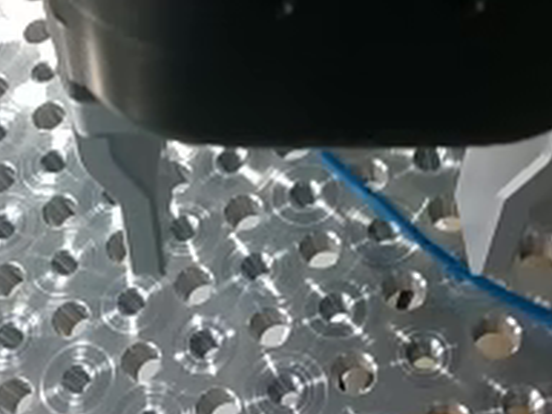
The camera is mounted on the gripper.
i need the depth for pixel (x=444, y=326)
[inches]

approximately 6.9 in

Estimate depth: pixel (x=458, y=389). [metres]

approximately 0.169 m

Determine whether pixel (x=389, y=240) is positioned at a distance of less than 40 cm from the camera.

yes

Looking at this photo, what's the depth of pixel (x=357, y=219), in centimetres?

approximately 19.0 cm

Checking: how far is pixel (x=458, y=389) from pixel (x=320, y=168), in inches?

approximately 2.3 in

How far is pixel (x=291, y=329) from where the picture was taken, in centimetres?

approximately 18.1 cm

